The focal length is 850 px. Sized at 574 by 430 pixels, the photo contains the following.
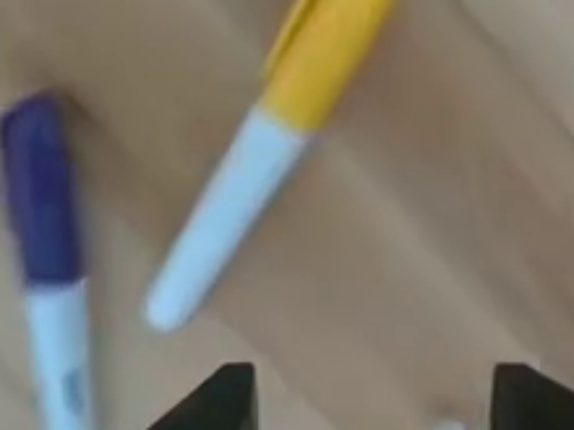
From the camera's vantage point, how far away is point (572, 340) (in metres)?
0.178

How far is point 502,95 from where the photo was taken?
162 mm

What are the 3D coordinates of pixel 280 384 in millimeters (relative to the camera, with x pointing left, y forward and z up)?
(1, 183, -37)

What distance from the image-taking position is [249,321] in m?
0.179

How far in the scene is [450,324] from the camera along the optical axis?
0.178 m

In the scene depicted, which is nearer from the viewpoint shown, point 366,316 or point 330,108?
point 330,108

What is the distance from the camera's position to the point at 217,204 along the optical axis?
0.533 feet

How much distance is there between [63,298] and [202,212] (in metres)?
0.033

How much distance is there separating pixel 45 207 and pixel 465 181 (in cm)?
8.2

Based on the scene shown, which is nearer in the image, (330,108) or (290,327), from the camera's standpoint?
(330,108)

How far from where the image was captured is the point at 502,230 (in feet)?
0.560

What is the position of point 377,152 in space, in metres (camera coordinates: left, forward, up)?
(-0.018, 0.166, 0.012)

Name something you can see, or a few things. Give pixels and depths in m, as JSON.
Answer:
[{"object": "yellow marker", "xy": [283, 121], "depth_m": 0.155}, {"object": "purple marker", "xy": [48, 254], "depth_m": 0.164}]

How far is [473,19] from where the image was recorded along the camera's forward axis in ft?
0.518

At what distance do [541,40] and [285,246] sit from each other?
0.063 meters

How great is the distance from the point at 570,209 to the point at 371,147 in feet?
0.138

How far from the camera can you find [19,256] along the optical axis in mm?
166
